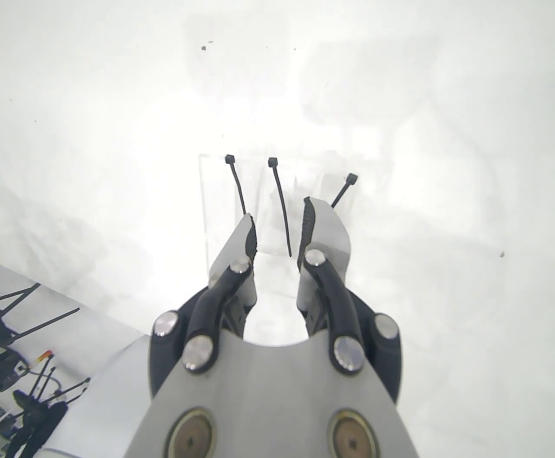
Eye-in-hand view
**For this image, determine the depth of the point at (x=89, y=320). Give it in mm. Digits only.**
1584

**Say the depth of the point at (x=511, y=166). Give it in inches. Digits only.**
4.3

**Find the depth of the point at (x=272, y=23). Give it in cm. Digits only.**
11.1

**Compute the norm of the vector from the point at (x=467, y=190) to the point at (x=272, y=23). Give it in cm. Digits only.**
15.3

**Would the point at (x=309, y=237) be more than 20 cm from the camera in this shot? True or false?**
false

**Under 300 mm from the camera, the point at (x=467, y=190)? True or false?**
true

